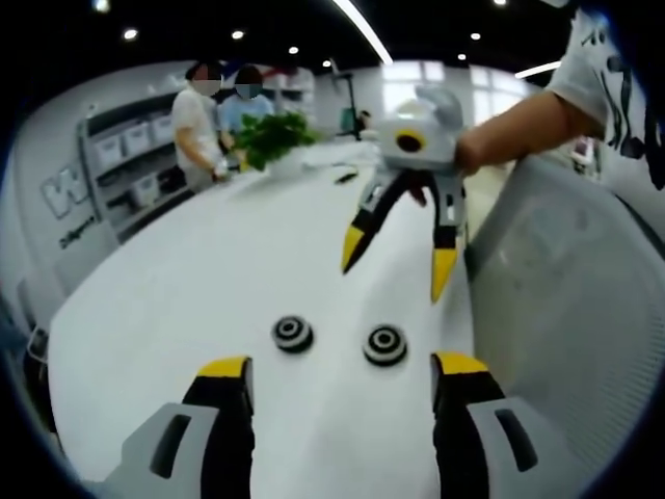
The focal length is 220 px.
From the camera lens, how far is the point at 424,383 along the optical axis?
0.551ft

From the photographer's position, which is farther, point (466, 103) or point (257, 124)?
point (466, 103)

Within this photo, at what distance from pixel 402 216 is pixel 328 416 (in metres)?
0.392

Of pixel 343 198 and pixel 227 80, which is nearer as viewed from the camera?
pixel 343 198

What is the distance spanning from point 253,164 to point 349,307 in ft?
2.423

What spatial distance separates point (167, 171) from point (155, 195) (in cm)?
33.8

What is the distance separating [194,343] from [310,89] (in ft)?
15.724

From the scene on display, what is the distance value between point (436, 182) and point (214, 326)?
31.6 cm

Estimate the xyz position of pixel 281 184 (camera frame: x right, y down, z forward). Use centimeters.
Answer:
(-22.0, -27.6, 80.8)

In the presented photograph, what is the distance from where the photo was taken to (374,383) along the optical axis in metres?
0.178

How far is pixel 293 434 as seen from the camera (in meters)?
0.141

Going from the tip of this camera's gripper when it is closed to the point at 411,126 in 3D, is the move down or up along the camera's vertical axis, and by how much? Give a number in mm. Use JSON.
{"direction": "up", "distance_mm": 167}

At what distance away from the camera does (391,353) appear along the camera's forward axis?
0.600 feet

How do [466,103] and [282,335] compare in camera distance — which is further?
[466,103]

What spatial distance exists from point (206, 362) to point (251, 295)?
11.9 cm

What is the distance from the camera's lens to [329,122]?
431.3 cm

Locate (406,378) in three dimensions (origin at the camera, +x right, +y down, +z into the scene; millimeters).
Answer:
(64, 114, 175)

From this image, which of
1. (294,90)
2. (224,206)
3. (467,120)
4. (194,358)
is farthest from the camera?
(467,120)

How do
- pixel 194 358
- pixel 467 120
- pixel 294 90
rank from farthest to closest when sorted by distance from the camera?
pixel 467 120 > pixel 294 90 > pixel 194 358

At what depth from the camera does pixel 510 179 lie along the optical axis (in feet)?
0.765

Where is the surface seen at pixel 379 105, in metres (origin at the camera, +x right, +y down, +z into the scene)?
(0.932, -3.349, 4.051)

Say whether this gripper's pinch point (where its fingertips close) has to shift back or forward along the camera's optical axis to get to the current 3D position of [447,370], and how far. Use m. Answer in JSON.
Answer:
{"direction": "back", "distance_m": 0.032}

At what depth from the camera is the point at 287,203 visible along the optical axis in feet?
1.969

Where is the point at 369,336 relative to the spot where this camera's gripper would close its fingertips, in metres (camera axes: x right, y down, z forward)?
(0.027, 0.019, 0.087)

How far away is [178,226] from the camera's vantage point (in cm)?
63.4

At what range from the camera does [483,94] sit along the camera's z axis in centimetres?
293.8

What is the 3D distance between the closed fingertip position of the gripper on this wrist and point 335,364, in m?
0.097
